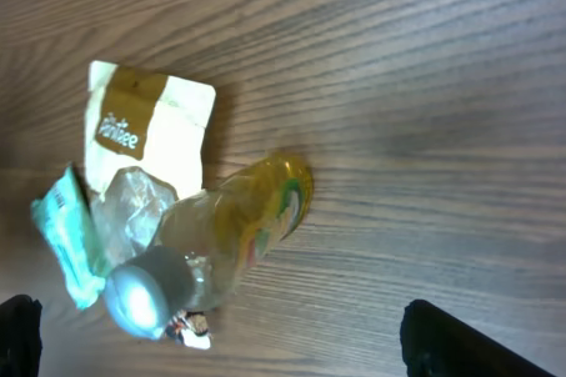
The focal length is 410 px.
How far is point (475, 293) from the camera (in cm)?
24.9
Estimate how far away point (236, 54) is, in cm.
29.2
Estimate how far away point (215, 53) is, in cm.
29.9
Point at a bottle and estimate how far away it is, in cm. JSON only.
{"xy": [225, 226], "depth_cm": 19.2}
